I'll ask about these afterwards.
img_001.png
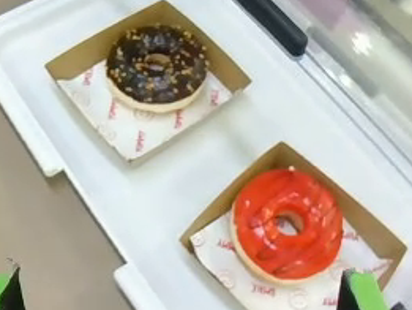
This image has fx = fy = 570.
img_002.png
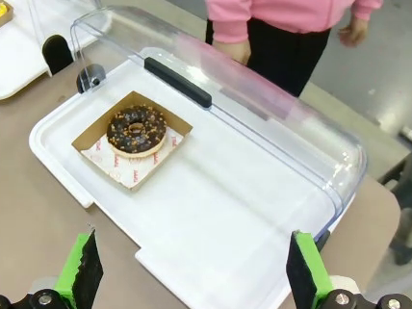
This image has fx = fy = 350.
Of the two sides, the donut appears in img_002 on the left.
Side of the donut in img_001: right.
